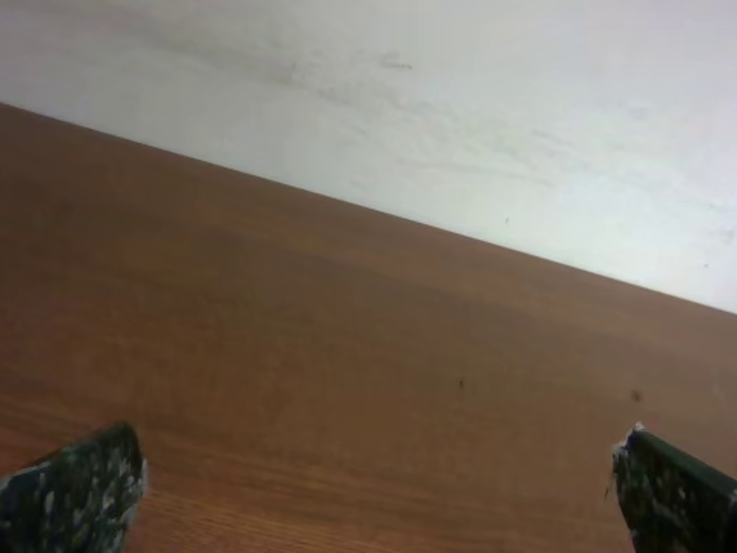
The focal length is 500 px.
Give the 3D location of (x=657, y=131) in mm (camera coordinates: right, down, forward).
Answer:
(327, -164, 545)

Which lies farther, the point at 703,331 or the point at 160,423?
the point at 703,331

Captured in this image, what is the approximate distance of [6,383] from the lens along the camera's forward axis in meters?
0.282

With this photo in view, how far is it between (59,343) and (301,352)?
0.152 m

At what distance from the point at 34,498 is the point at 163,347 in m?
0.282

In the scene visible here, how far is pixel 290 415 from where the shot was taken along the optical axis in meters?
0.312

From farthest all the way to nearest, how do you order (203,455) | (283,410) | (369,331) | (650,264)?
1. (650,264)
2. (369,331)
3. (283,410)
4. (203,455)

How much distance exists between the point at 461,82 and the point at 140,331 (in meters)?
0.413

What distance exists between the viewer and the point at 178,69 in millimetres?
576

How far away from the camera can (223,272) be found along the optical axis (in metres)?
0.422

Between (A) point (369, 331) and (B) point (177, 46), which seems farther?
(B) point (177, 46)

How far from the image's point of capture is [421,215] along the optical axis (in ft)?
2.062

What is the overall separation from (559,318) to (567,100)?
0.243 m

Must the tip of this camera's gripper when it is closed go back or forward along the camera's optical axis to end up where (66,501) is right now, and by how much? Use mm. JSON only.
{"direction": "back", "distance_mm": 21}

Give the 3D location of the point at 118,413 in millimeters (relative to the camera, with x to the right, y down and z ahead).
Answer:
(-139, 77, 283)

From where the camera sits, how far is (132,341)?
1.086ft

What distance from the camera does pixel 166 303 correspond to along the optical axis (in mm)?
372

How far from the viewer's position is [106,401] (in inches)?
11.34

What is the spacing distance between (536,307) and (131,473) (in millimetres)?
468

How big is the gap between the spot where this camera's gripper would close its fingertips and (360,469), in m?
0.211

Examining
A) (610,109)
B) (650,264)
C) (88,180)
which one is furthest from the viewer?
(650,264)

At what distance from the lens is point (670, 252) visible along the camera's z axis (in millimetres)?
614

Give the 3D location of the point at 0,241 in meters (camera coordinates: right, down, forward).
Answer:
(-0.276, -0.026, 0.384)

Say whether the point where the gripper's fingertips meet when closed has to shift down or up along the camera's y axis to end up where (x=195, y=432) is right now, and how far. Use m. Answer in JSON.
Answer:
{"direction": "down", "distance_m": 0.054}

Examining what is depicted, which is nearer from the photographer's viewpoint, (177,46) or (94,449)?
(94,449)

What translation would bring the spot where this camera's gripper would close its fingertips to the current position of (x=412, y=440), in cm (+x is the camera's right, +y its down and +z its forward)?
(2.5, 7.1, 22.4)

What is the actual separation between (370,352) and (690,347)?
375 mm
